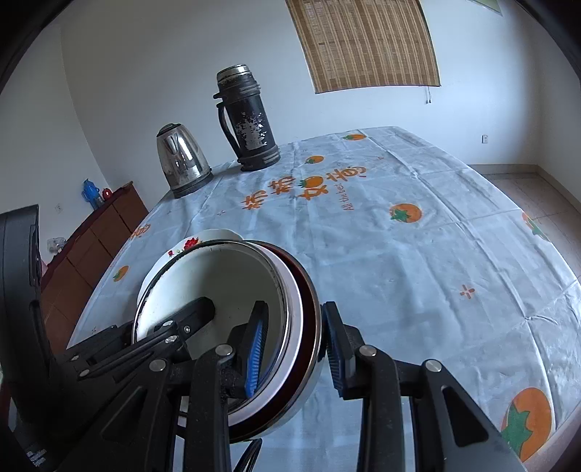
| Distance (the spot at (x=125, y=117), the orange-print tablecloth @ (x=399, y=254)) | 259 cm |
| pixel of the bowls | (x=217, y=290) |
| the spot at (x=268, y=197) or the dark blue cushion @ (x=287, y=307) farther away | not in the image |
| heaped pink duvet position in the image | not found |
